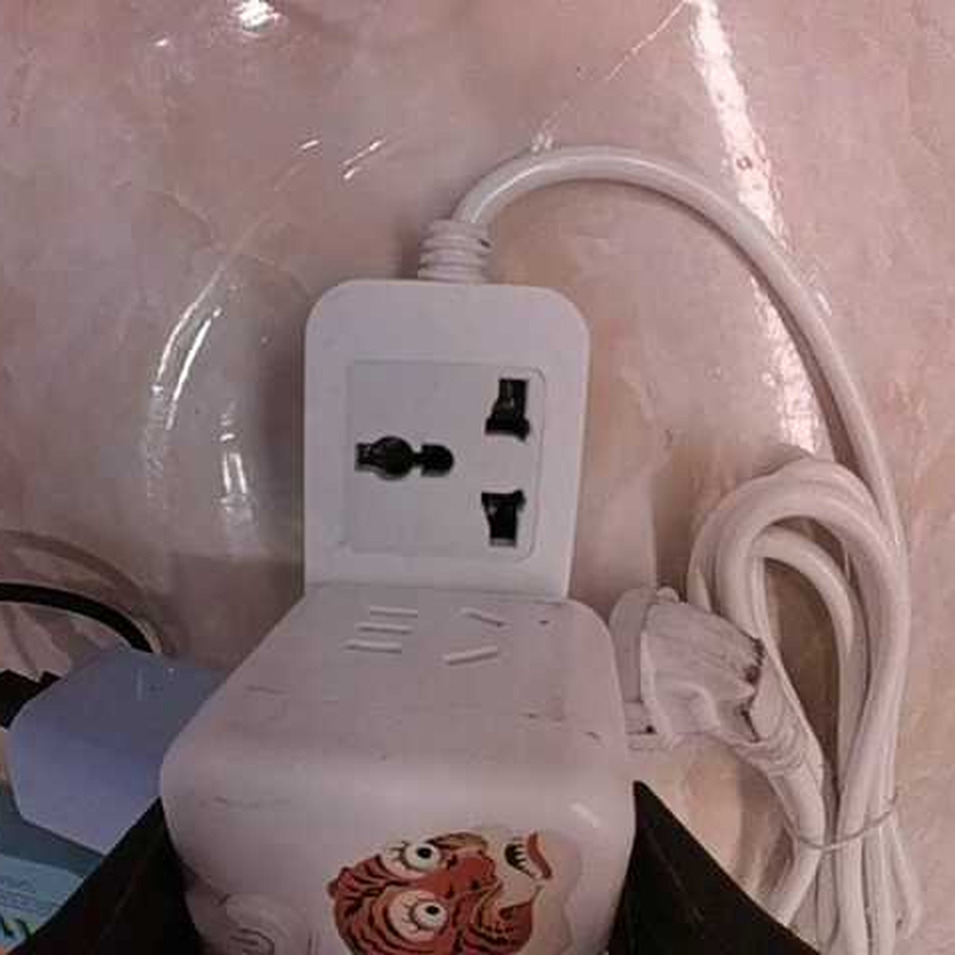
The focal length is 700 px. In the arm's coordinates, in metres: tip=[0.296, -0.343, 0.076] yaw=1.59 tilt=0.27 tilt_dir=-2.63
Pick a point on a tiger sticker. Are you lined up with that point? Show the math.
Tiger sticker: pixel (486, 890)
Going straight down, the gripper lands at: (397, 826)
Gap right in the picture ~ 0.012 m
Gap up in the picture ~ 0.013 m, after correcting for the viewing angle (in raw pixels, the point is below the landing spot)
Picture right, in the arm's axes = (cos(yaw), sin(yaw)) = (cos(1.59), sin(1.59)) = (-0.019, 1.000)
Picture up, in the arm's axes = (-sin(yaw), cos(yaw)) = (-1.000, -0.019)
Move = gap right * picture right + gap up * picture up = 0.012 * (-0.019, 1.000) + 0.013 * (-1.000, -0.019) = (-0.013, 0.012) m
New position = tip + move = (0.296, -0.343) + (-0.013, 0.012) = (0.283, -0.331) m
Length of the move = sqrt((-0.013)**2 + 0.012**2) = 0.018 m
Lined up (within 0.02 m)? 0.018 < 0.02, so yes
